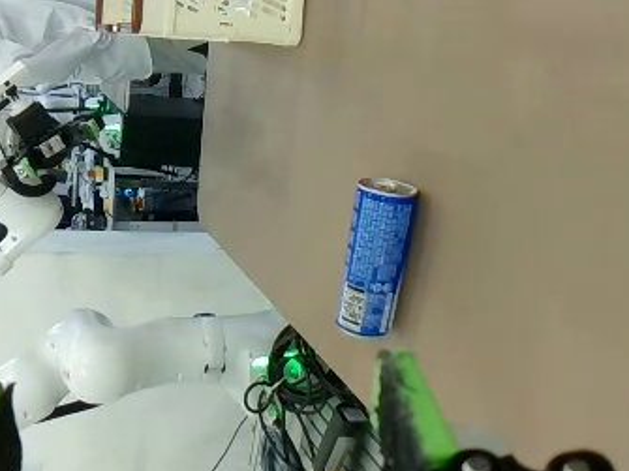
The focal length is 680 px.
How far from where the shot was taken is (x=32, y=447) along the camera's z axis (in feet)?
6.542

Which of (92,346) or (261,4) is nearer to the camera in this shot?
(261,4)

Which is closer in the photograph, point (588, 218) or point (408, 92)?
point (588, 218)

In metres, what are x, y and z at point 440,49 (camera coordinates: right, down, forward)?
(0.107, -0.152, 0.541)

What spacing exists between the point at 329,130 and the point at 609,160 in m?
0.389

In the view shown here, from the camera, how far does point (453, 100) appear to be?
531mm

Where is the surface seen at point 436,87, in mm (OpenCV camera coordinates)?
(104, -121, 549)

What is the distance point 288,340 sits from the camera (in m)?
1.071

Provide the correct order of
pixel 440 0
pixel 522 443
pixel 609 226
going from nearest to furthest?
pixel 609 226
pixel 522 443
pixel 440 0

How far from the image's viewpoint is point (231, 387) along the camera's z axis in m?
1.077

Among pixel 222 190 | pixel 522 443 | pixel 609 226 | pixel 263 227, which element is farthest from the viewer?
pixel 222 190

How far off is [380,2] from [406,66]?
0.082 m

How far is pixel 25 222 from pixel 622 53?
85.3 cm

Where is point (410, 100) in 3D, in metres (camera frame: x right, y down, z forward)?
(0.087, -0.118, 0.588)

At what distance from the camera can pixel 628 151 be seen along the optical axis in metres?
0.372

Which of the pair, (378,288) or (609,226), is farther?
(378,288)

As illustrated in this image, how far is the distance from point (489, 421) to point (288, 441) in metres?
0.640

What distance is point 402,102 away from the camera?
595mm

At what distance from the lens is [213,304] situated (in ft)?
7.003

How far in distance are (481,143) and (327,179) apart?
0.868 feet

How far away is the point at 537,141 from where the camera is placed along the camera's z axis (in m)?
0.443

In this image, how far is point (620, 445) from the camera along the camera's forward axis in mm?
372

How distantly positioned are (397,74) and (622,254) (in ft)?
0.966
